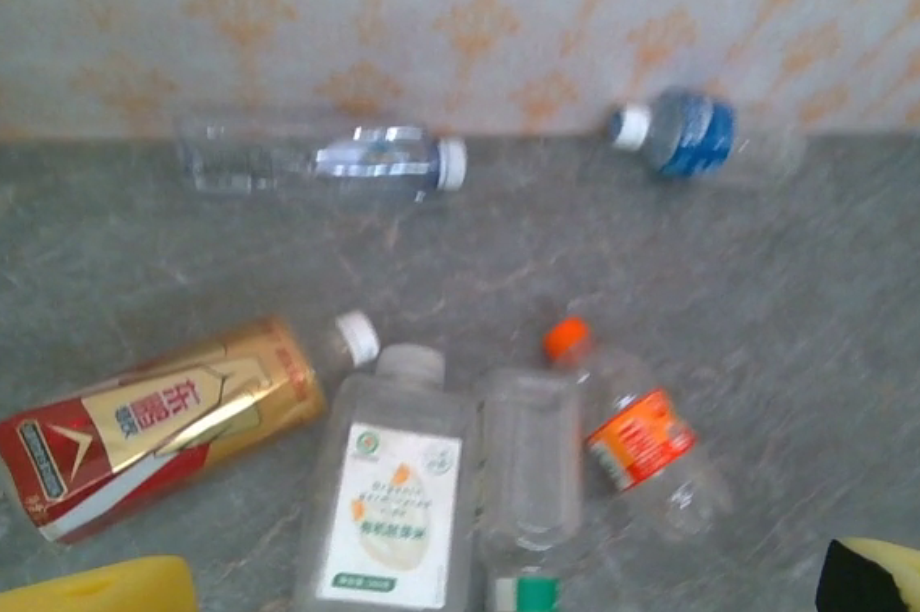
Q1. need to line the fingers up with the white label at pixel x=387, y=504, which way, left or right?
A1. left

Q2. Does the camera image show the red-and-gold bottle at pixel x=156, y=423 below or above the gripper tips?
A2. above

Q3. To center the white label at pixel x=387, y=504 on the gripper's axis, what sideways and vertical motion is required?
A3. left: 60 millimeters, down: 149 millimeters

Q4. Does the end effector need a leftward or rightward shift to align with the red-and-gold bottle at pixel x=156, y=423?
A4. left

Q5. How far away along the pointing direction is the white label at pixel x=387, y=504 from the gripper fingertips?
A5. 187 millimeters

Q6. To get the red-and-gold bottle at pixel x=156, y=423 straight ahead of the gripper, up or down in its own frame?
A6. down

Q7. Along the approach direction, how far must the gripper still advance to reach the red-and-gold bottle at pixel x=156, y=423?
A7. 177 millimeters

